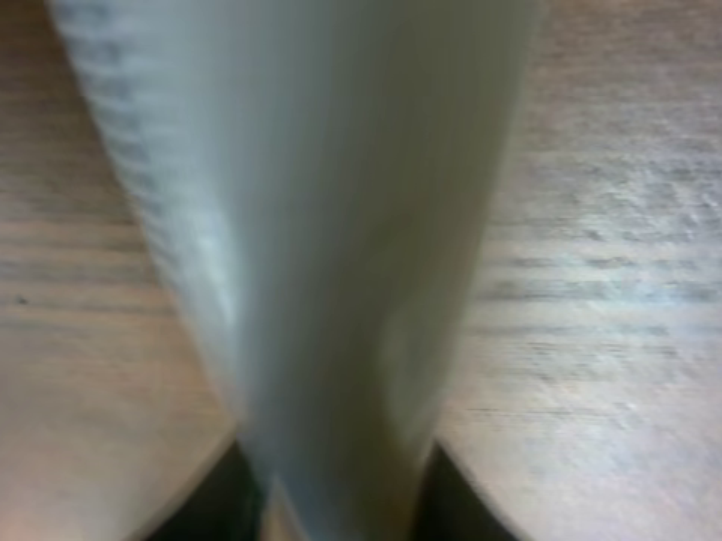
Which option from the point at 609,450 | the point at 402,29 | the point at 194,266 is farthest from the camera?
the point at 609,450

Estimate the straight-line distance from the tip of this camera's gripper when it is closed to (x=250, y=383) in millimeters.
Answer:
38

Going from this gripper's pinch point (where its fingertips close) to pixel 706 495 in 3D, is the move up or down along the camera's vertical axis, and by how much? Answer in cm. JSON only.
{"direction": "down", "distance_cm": 3.1}

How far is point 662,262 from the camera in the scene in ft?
0.320

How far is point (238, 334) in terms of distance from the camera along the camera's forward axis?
0.116m

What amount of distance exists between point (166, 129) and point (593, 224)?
8.0 cm

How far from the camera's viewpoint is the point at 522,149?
0.278 feet

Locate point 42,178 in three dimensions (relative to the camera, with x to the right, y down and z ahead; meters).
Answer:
(-0.066, -0.019, 0.096)

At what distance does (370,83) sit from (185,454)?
0.145 metres

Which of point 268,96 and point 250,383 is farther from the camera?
point 250,383

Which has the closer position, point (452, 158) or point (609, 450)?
point (452, 158)

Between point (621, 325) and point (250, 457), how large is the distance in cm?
8.3

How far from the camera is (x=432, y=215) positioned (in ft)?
0.305

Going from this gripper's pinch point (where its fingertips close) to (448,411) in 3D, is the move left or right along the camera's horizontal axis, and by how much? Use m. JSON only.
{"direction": "right", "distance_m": 0.030}

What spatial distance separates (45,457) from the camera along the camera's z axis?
180 millimetres

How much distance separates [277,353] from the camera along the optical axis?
0.115 m

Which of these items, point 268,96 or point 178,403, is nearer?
point 268,96

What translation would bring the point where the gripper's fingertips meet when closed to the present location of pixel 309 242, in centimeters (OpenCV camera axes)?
(-0.4, -4.0, 0.1)

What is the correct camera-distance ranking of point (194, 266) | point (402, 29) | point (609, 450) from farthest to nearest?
point (609, 450) → point (194, 266) → point (402, 29)

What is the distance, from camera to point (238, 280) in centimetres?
10.4

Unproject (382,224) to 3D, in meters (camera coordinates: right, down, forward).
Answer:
(0.004, -0.009, 0.093)

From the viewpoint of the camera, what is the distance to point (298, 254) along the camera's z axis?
0.097 metres

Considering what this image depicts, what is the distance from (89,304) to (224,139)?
67 mm

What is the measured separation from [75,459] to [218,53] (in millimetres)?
171

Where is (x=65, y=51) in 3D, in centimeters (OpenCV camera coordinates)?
(-5.0, -3.7, 7.9)

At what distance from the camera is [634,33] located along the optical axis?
0.236ft
